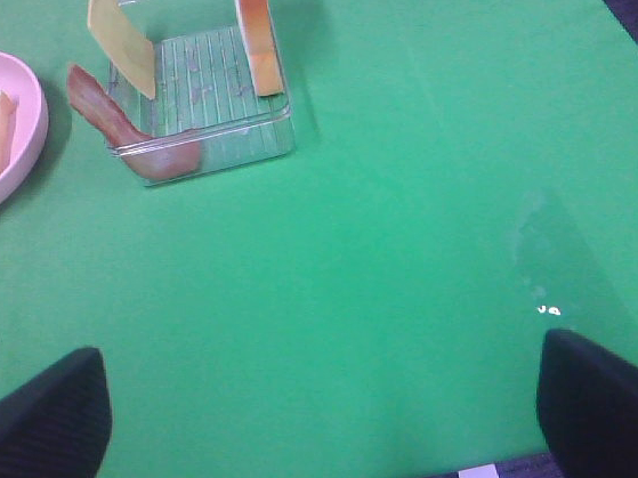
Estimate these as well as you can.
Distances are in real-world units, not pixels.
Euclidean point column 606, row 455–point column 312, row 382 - 24.6 cm
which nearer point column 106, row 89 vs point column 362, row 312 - point column 362, row 312
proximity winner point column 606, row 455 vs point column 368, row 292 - point column 606, row 455
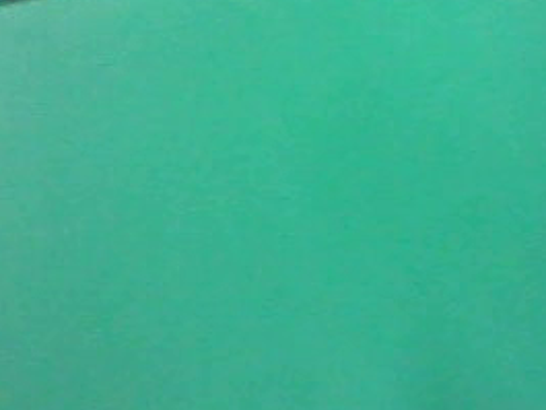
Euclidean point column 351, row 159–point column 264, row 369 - 8.1 cm
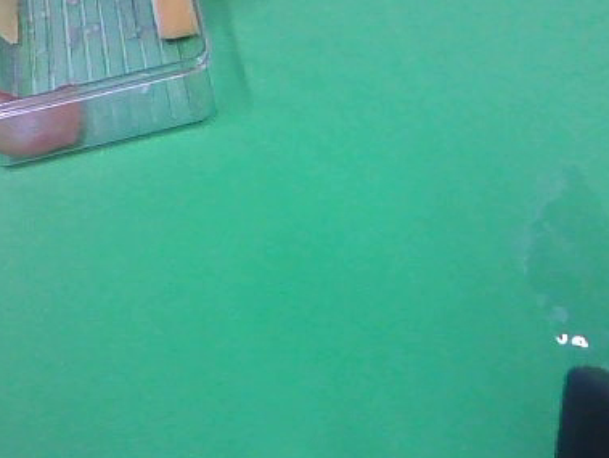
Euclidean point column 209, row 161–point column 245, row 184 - 2.5 cm
